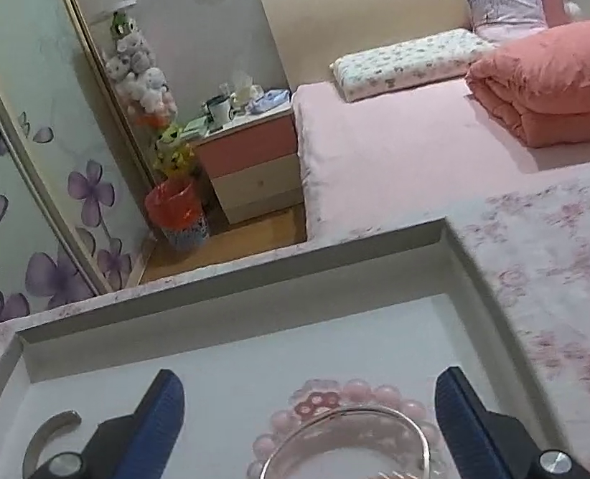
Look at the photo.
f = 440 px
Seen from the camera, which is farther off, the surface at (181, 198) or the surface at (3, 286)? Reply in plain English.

Comparing the surface at (3, 286) and the surface at (181, 198), the more distant object is the surface at (181, 198).

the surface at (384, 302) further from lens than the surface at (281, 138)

no

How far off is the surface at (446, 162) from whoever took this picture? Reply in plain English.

The picture puts the surface at (446, 162) at a depth of 103.6 centimetres.

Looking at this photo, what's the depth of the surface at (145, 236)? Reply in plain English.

From the lens, the surface at (145, 236) is about 212.2 centimetres away.

